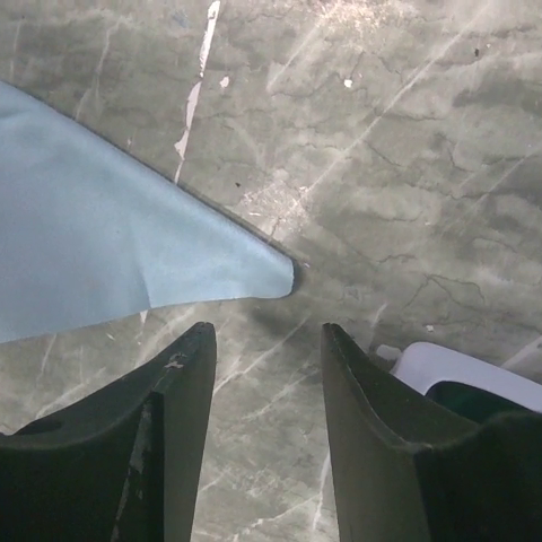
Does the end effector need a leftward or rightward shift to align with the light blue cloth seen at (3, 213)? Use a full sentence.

With the gripper as reference, the light blue cloth sits to the left.

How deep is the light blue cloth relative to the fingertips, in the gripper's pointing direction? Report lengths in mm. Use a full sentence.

The axial distance from the jaws to the light blue cloth is 35 mm.

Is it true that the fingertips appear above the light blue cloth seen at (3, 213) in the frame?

No.

